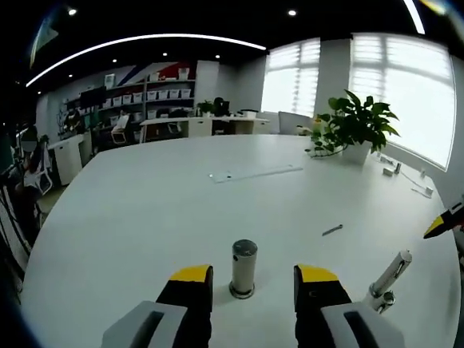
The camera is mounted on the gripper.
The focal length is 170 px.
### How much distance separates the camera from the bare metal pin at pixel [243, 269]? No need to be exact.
About 13 cm.

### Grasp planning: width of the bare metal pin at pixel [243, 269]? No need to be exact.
Best guess: 2 cm.

